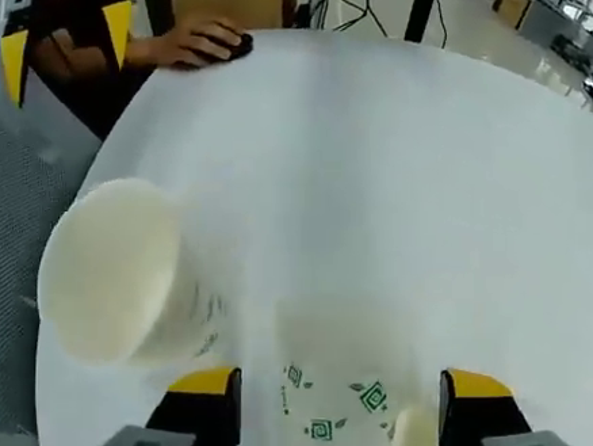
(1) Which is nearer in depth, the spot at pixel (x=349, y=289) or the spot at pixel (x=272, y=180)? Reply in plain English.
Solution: The closer one is the spot at pixel (x=349, y=289).
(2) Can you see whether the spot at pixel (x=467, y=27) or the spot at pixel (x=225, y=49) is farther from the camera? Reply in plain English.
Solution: It would be the spot at pixel (x=467, y=27).
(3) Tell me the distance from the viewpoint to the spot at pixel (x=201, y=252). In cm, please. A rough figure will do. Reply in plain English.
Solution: I'd estimate 20 centimeters.
